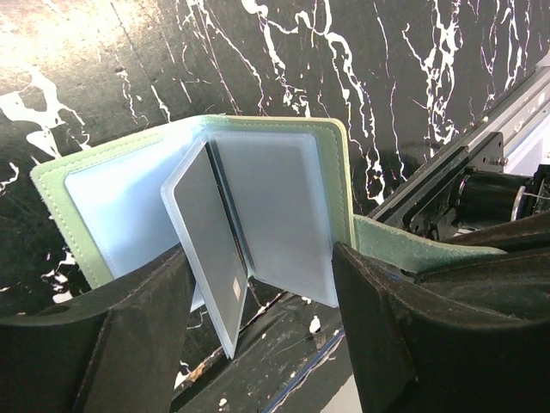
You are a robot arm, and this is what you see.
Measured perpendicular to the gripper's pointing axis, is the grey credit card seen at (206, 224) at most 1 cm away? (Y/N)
N
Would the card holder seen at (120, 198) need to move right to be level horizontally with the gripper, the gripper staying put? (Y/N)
Y
